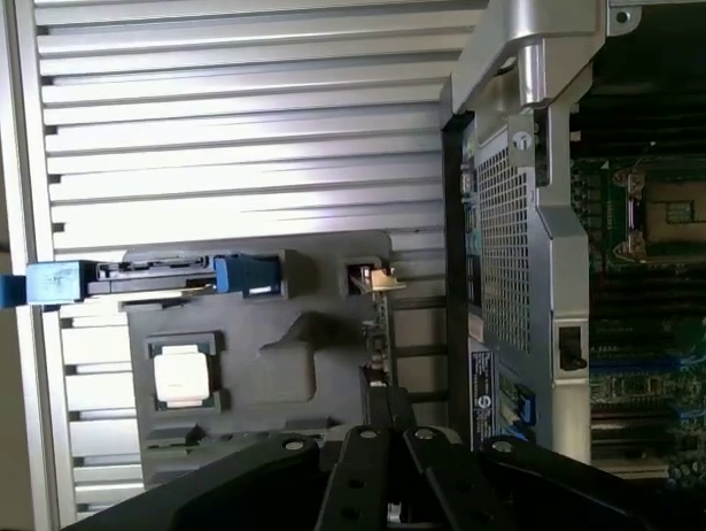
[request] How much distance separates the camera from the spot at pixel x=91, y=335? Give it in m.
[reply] 0.366m.
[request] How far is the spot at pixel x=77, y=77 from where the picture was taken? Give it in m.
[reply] Close to 0.361m.
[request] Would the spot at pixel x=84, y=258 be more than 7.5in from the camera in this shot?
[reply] Yes
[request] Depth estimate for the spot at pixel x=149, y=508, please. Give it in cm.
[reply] Roughly 7.7cm from the viewpoint.
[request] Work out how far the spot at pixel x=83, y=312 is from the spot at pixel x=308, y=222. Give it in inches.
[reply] Around 7.9in.
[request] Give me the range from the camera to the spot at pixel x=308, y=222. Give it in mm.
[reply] The spot at pixel x=308, y=222 sits about 364mm away.
